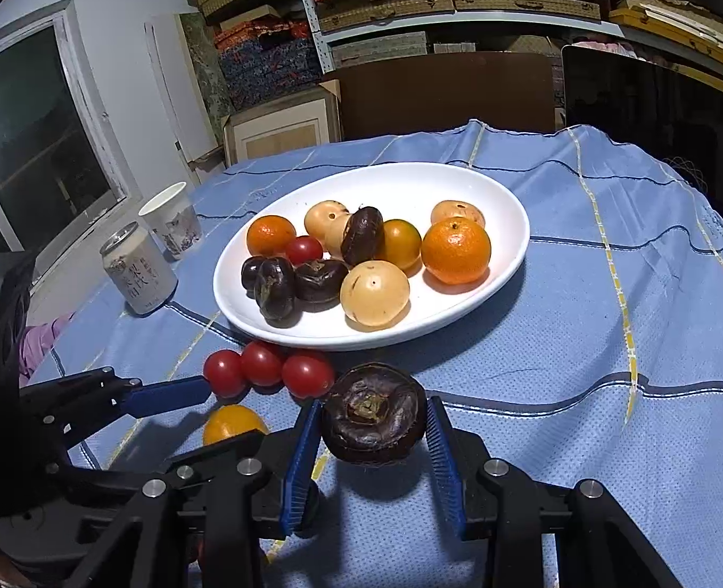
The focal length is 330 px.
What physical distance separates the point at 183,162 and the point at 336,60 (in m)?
0.830

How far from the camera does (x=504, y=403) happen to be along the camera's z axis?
15.4 cm

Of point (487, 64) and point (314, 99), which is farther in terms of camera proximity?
point (314, 99)

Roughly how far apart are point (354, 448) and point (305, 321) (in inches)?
5.16

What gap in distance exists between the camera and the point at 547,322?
0.610 feet

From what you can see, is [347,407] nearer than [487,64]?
Yes

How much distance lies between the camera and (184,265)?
0.365 metres

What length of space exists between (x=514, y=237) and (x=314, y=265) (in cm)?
14.3

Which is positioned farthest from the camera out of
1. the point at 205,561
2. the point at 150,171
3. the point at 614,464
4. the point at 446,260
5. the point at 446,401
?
the point at 150,171

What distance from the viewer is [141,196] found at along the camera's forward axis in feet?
3.833

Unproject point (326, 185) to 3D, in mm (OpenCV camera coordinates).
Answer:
(-40, -122, 353)

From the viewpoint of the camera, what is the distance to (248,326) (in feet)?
0.619

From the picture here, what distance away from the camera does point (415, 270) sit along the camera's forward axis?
9.45 inches

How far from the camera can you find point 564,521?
54mm

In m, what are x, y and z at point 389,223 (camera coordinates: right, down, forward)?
(0.019, -0.050, 0.226)

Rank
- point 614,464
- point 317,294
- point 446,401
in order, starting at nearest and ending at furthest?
point 614,464 < point 446,401 < point 317,294

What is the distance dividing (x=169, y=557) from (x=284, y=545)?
0.339ft

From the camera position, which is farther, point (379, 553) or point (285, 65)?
point (285, 65)

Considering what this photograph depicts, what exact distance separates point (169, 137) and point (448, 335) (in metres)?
1.580

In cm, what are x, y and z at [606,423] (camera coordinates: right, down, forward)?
(11.0, 5.6, 10.9)

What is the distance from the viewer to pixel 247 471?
7.1 centimetres

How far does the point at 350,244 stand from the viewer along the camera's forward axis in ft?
0.676

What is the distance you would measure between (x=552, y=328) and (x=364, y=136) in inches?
49.44
